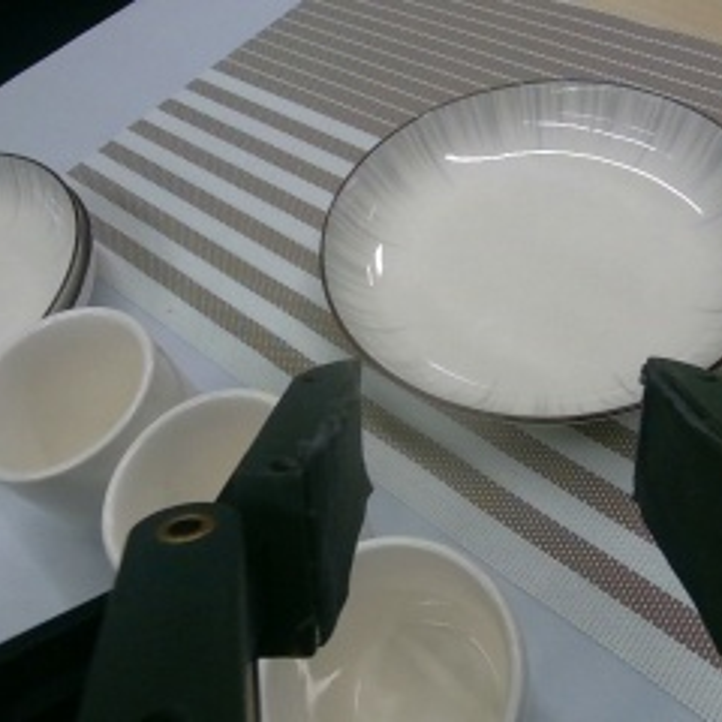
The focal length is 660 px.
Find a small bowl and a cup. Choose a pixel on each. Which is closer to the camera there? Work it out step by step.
Small bowl: at (182, 458), depth ≈ 19.9 cm
Cup: at (82, 383), depth ≈ 23.1 cm
Depths: 19.9 < 23.1
Closer: small bowl
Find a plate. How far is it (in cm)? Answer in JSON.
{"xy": [555, 230], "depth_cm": 29.4}
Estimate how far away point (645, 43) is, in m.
0.368
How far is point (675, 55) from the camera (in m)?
0.359
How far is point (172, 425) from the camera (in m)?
0.193
